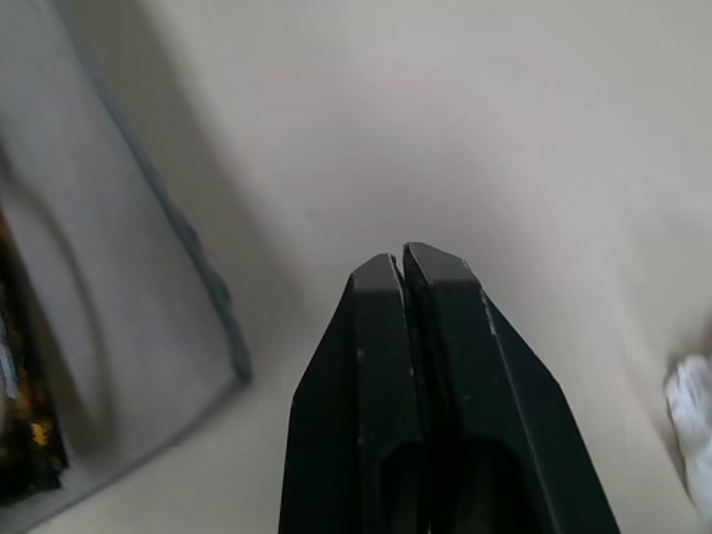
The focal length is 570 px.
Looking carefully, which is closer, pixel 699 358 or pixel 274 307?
pixel 274 307

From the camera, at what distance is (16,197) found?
0.395ft

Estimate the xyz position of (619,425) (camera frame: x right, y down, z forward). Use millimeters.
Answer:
(72, 43, 159)

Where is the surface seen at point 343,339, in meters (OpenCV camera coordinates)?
(-0.002, 0.009, 0.074)

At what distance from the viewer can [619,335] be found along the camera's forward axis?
172mm

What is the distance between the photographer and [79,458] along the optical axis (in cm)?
10.5

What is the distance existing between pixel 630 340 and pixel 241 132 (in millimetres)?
129

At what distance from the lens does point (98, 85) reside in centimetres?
13.6

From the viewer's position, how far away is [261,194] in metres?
0.14

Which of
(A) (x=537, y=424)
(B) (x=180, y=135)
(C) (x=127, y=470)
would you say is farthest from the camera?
(B) (x=180, y=135)

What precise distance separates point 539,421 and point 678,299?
0.15 meters

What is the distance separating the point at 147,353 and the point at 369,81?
0.10 meters

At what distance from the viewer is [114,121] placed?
13.4 cm

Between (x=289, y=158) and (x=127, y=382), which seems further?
(x=289, y=158)

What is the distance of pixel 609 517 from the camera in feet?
0.19

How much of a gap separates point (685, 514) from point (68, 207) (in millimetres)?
173

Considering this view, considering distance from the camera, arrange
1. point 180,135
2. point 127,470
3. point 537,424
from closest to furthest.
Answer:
point 537,424
point 127,470
point 180,135

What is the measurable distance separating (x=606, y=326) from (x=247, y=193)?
112mm

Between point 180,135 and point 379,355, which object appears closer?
point 379,355

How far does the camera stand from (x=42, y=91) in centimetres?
13.1

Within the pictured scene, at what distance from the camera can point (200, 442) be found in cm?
11.1

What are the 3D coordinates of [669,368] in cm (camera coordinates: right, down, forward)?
(9.4, 3.0, 17.3)
